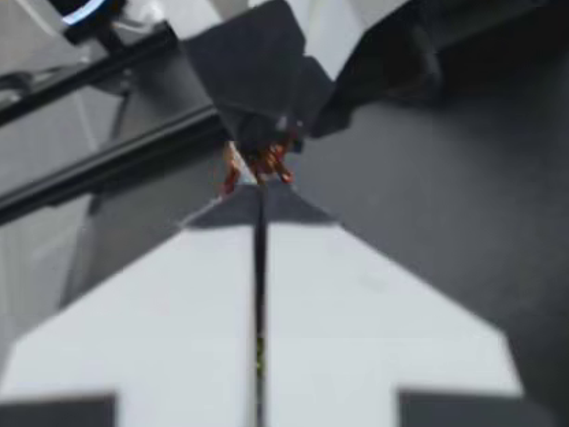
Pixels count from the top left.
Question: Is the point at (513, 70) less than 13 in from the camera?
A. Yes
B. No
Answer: B

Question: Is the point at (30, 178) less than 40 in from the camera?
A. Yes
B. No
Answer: A

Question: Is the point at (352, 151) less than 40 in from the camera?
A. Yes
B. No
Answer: A

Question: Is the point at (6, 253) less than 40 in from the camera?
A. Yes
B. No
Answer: A

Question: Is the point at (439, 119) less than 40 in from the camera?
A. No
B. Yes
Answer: B

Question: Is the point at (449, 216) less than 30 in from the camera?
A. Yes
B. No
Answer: A

